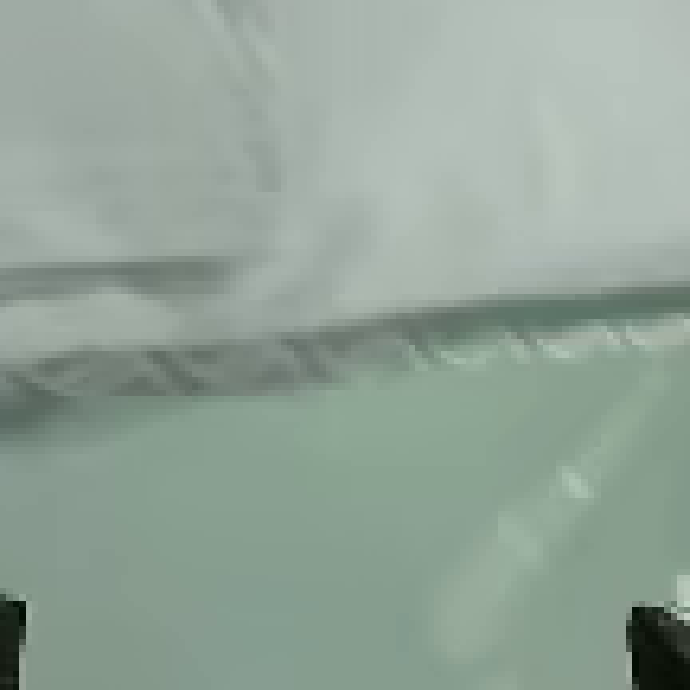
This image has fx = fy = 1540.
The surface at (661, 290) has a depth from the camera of 41.3 centimeters.
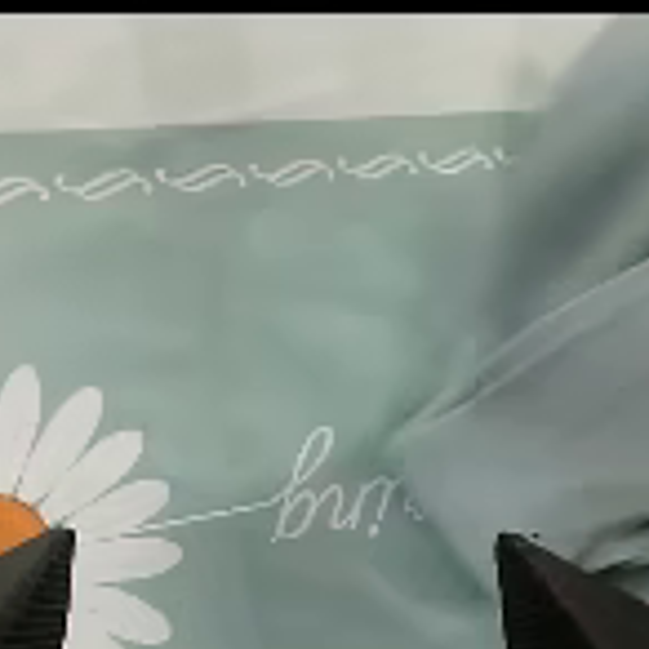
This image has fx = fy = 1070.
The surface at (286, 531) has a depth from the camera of 36.5 centimeters.
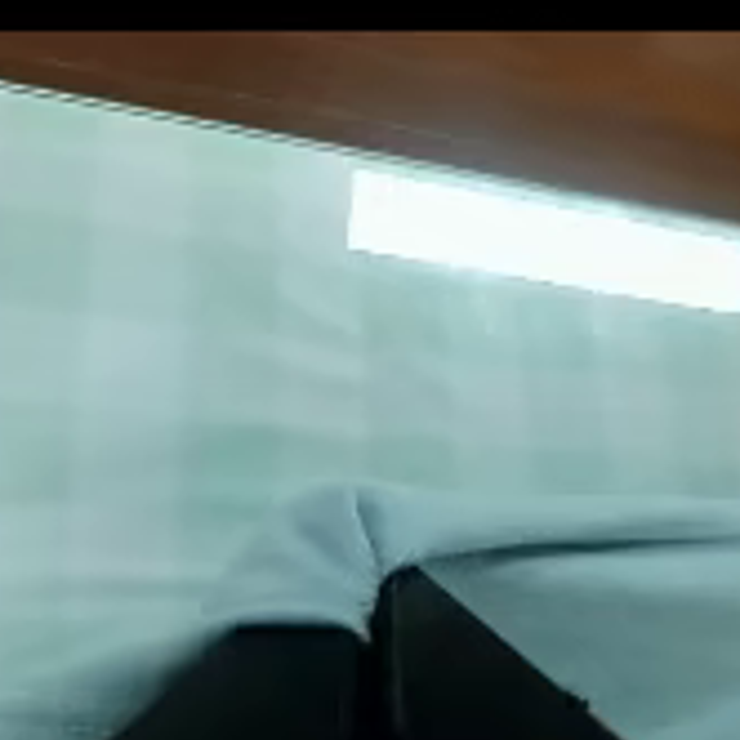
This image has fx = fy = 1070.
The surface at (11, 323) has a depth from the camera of 40.4 centimeters.
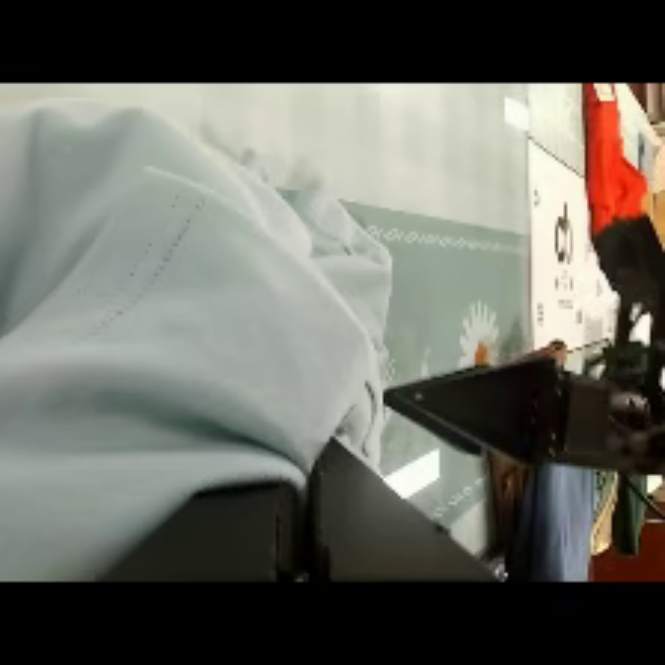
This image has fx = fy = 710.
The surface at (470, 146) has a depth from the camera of 67.0 centimeters.
